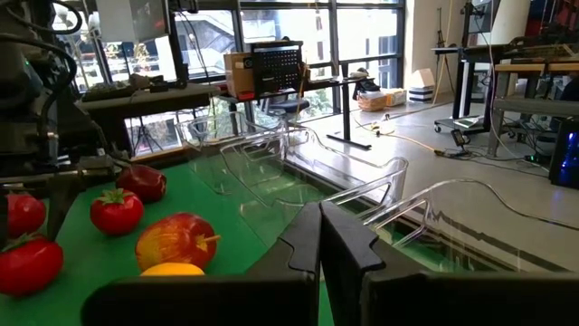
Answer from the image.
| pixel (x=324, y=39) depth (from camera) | 4.665 metres. |
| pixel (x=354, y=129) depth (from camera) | 4.199 metres. |
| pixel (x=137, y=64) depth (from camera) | 3.155 metres. |
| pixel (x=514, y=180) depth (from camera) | 2.329 metres. |
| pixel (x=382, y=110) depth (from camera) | 5.133 metres. |
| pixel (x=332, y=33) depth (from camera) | 4.664 metres. |
